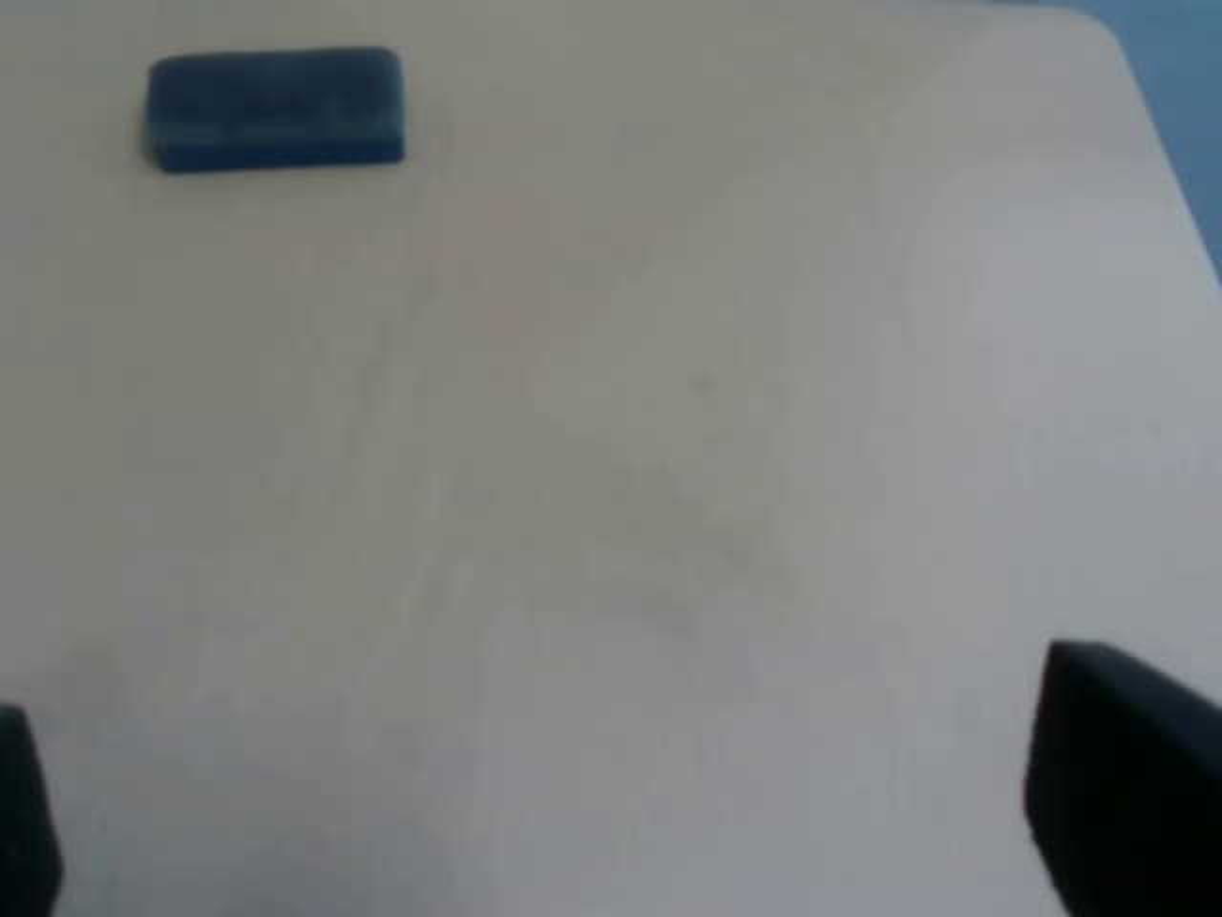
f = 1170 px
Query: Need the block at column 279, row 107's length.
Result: close to 11.0 centimeters
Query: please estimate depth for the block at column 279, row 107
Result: The block at column 279, row 107 sits about 51.2 centimeters away.
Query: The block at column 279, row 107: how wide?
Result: 5.2 centimeters wide.
